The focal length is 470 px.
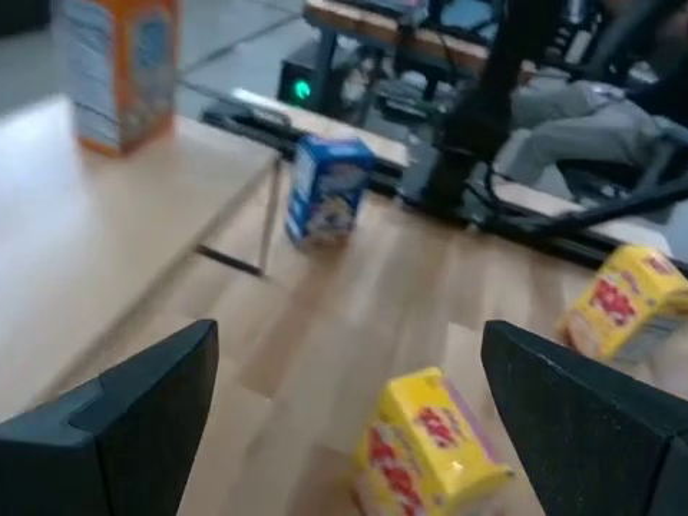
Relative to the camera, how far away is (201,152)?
372mm

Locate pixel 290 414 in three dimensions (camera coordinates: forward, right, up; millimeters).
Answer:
(379, -45, -129)

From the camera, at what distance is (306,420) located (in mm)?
378

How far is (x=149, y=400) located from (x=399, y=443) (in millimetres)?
228

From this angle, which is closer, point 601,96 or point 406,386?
point 406,386

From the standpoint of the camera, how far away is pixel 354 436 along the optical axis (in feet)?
1.24

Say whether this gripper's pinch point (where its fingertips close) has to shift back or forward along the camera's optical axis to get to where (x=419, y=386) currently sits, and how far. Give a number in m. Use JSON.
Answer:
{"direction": "forward", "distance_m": 0.164}

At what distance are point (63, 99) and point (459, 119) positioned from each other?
0.43m

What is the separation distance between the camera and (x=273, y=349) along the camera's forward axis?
424 millimetres

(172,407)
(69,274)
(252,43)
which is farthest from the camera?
(252,43)

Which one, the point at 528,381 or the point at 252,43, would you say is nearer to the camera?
the point at 528,381

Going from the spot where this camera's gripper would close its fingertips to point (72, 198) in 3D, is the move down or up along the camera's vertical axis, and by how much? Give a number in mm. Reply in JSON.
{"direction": "up", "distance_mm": 59}

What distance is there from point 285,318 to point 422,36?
1375 mm

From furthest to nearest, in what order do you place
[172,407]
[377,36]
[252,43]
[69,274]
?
[252,43] → [377,36] → [69,274] → [172,407]

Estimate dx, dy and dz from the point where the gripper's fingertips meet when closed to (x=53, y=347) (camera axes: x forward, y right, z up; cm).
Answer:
(10.0, -14.1, -2.3)

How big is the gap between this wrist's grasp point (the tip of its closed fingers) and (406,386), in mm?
176

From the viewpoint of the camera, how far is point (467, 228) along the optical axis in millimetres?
660

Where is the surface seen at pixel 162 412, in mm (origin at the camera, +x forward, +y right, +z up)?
(74, -30, -25)

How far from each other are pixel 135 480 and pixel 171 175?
303 mm

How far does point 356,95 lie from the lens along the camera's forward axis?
268.4 cm

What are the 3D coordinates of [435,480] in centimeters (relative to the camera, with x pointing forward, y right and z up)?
(24.3, 4.7, -11.6)

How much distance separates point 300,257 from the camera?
1.742ft

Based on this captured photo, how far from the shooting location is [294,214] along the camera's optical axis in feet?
1.73

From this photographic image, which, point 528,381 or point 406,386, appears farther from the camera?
point 406,386

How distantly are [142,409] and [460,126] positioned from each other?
572 millimetres

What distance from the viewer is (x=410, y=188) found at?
667mm

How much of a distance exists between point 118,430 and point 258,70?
362.5 cm
